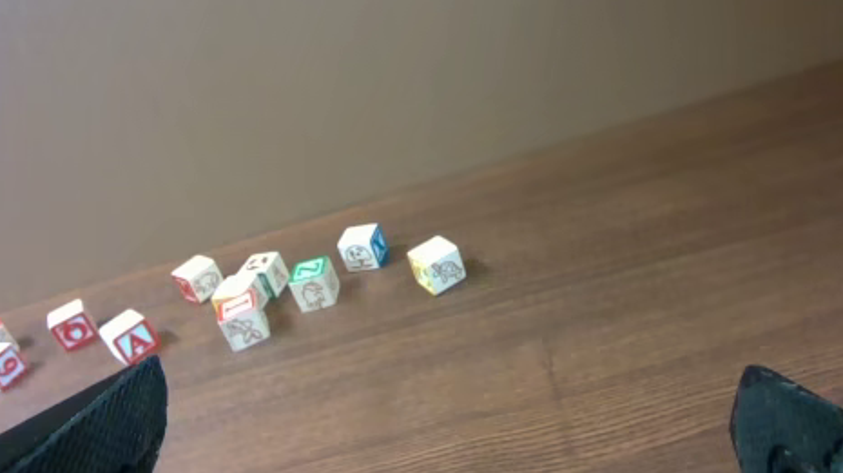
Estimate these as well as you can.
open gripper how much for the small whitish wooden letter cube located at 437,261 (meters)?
0.039 m.

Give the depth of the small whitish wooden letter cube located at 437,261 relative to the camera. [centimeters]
44.9 cm.

